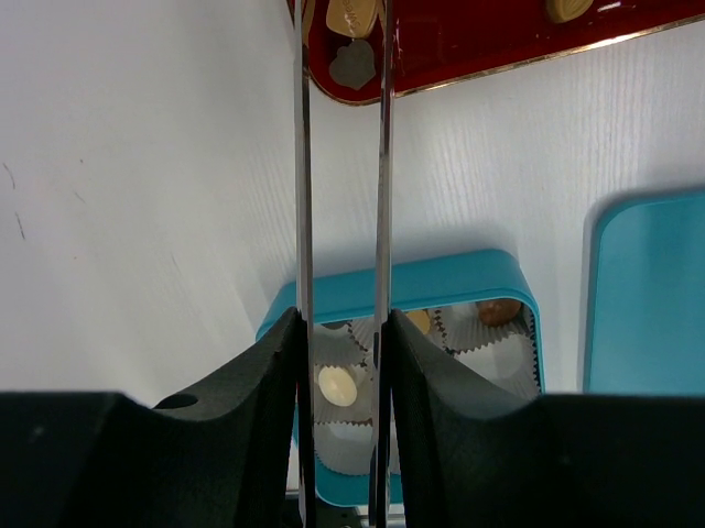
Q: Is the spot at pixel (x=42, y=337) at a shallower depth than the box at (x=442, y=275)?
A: No
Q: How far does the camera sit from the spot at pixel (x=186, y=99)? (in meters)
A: 0.280 m
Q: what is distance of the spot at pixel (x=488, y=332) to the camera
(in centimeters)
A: 30.4 cm
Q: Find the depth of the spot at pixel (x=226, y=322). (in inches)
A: 14.1 in
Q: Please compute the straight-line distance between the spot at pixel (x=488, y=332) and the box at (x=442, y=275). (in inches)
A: 2.3 in
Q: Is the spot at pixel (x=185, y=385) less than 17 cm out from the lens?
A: No
